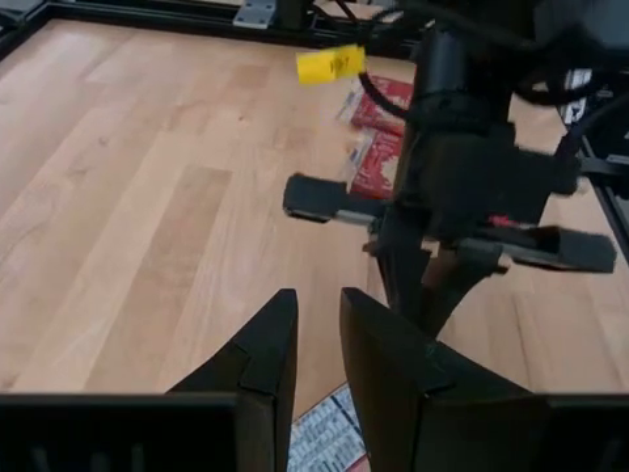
In camera coordinates, the point at (401, 363) has a depth of 0.069 m.
The camera depth at the point at (228, 376) is 0.062 m.
In the real scene, the point at (324, 367) and the point at (455, 334) are separated by 0.107 m, point to point.
Of the pair the point at (324, 367) and the point at (378, 75), the one farther out is the point at (378, 75).
The Euclidean distance from the point at (378, 75) to the point at (13, 164) measures 0.459 m.
The point at (455, 334) sits 0.336 m from the camera.
